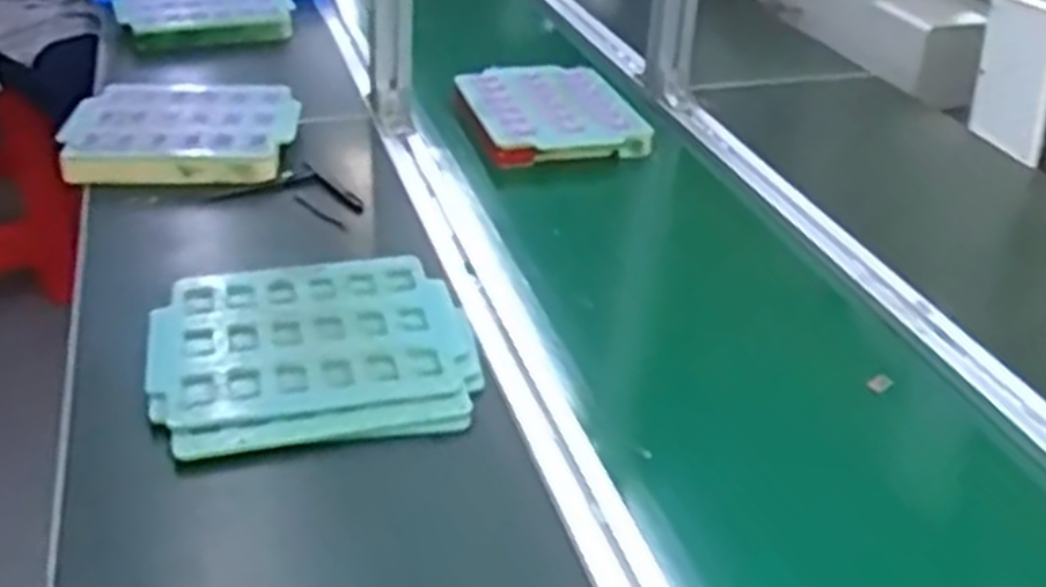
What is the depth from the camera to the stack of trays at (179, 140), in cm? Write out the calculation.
Opposite edges: (57, 134), (297, 134)
Actual size across the view ≈ 25.0 cm
Apparent size = 297 - 57 = 240 px
Focal length ≈ 1040 px
Distance = focal length · actual size / apparent size = 1040 · 25.0 / 240 = 108.3 cm
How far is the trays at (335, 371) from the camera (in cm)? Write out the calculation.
Opposite edges: (146, 375), (474, 338)
Actual size across the view ≈ 24.9 cm
Apparent size = √((474 - 146)² + (375 - 338)²) = 330 px
Distance = focal length · actual size / apparent size = 1040 · 24.9 / 330 = 78.5 cm
